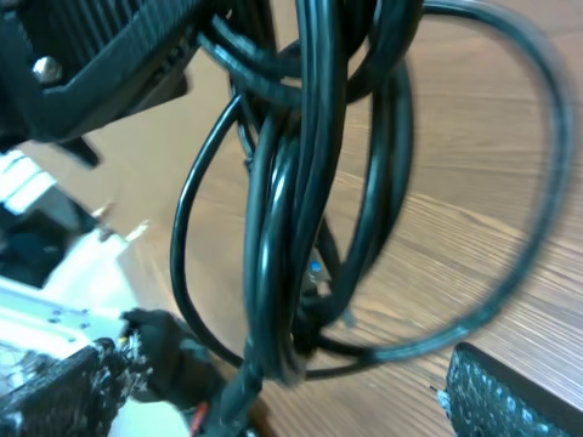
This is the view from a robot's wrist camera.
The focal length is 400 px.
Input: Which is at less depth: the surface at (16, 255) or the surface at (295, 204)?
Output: the surface at (295, 204)
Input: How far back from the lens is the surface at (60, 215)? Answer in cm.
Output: ~314.8 cm
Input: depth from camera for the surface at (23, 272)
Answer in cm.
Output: ~303.3 cm
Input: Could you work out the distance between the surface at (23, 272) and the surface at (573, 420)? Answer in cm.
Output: ~367.2 cm
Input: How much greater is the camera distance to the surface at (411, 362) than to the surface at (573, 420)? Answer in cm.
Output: ~35.9 cm
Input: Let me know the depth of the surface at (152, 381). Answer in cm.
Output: ~42.4 cm
